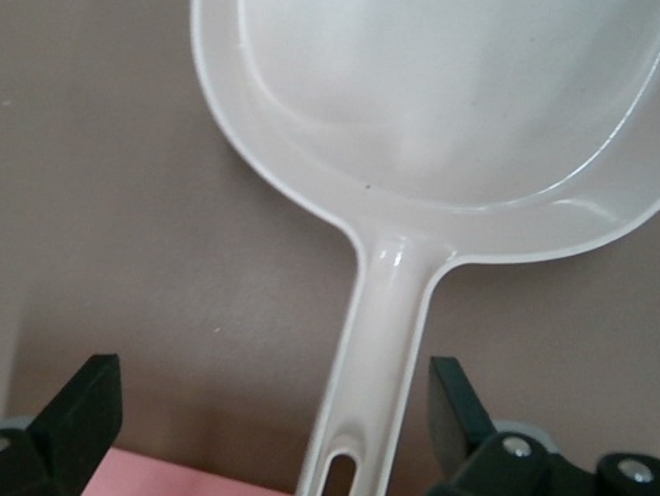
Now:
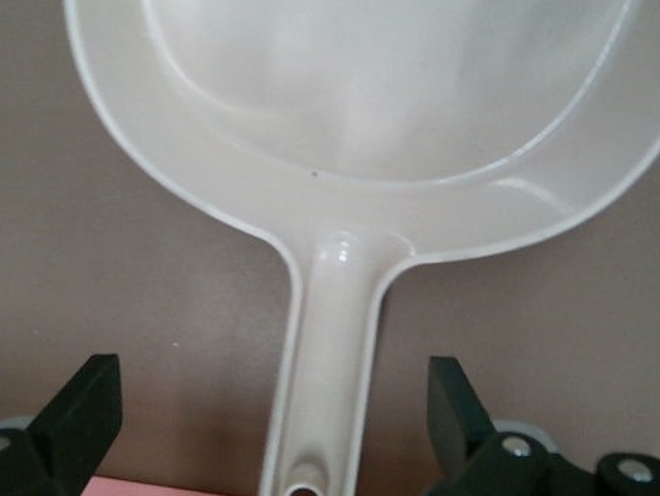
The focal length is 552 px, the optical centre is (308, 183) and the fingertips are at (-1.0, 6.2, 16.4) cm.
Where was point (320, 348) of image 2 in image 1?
[372, 331]
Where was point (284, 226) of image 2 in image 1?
[353, 220]
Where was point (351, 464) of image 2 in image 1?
[392, 433]
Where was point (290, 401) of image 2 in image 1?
[342, 376]
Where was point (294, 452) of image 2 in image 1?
[337, 423]
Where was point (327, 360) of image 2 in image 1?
[375, 346]
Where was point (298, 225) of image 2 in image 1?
[363, 221]
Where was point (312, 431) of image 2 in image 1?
[356, 406]
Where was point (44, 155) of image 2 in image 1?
[127, 140]
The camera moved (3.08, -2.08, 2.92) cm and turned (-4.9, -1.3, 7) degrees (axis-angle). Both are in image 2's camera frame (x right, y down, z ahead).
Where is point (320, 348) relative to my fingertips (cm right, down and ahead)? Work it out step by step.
In image 1: (372, 331)
Lens distortion: small
Corrected for the turn = (372, 331) rotated by (4.9, 1.3, -7) degrees = (398, 272)
Disparity in x = 398 - 320 = 78 px
Pixels from centre = 398 - 308 = 90 px
Depth = (focal length × move right - pixels from centre × move ahead) / disparity = (552 × 3.08 - 90 × 2.92) / 78 = (1700.16 - 262.8) / 78 = 1437.36 / 78 = 18.4 cm
Right of the camera = (x - centre x) × depth / focal length = (320 - 308) × 18.4 / 552 = 0.4 cm
Down from the camera = (y - centre y) × depth / focal length = (348 - 183) × 18.4 / 552 = 5.5 cm
Offset = (right, down, depth) - fingertips = (0.4, 5.5, 18.4) - (-1.0, 6.2, 16.4) = (1.4, -0.7, 2.0) cm
Between the fingers? no
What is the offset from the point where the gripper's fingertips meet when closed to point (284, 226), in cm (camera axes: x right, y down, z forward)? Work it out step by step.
In image 1: (353, 220)
Lens distortion: small
Corrected for the turn = (353, 220) rotated by (4.9, 1.3, -7) degrees = (367, 166)
Disparity in x = 367 - 284 = 83 px
Pixels from centre = 367 - 308 = 59 px
Depth = (focal length × move right - pixels from centre × move ahead) / disparity = (552 × 3.08 - 59 × 2.92) / 83 = (1700.16 - 172.28) / 83 = 1527.88 / 83 = 18.4 cm
Right of the camera = (x - centre x) × depth / focal length = (284 - 308) × 18.4 / 552 = -0.8 cm
Down from the camera = (y - centre y) × depth / focal length = (226 - 183) × 18.4 / 552 = 1.4 cm
Offset = (right, down, depth) - fingertips = (-0.8, 1.4, 18.4) - (-1.0, 6.2, 16.4) = (0.2, -4.8, 2.0) cm
Between the fingers? no
